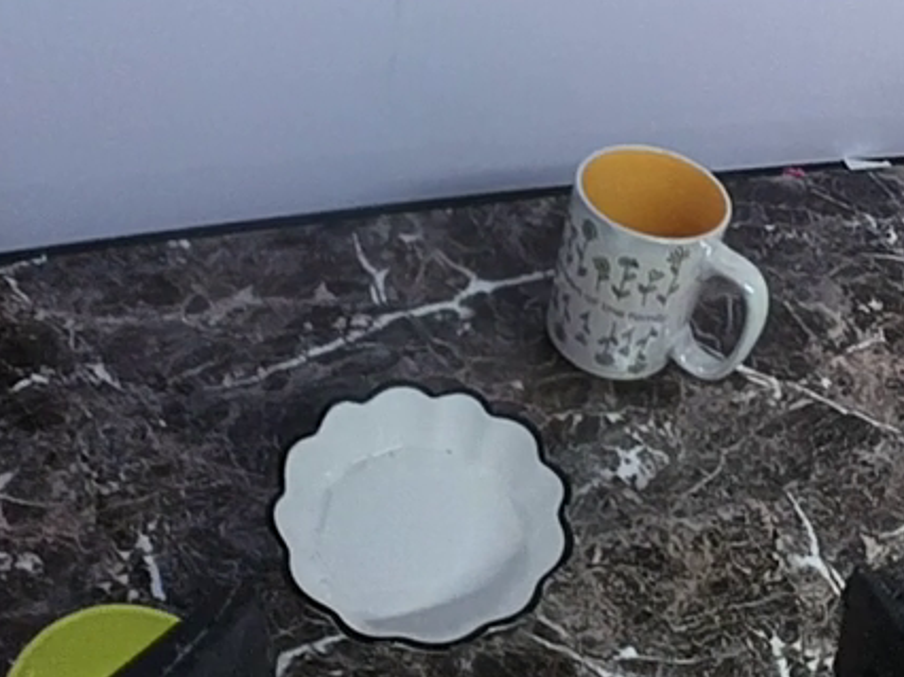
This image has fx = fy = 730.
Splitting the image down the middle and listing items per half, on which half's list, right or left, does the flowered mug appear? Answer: Right
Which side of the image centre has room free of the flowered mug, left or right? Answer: Left
